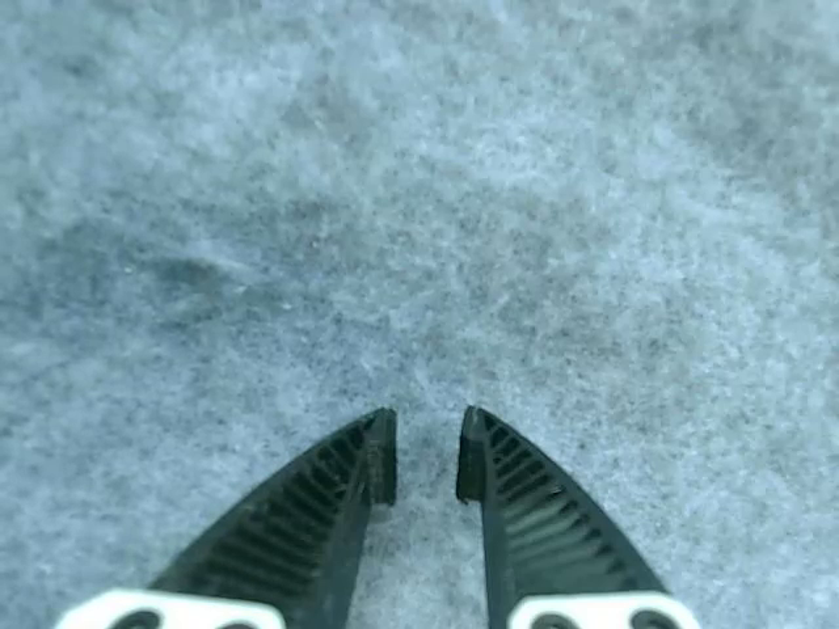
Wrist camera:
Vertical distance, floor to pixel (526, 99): 0 inches
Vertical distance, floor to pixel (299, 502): 1 inch
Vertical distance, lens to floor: 5 inches
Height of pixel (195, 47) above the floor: 0 inches
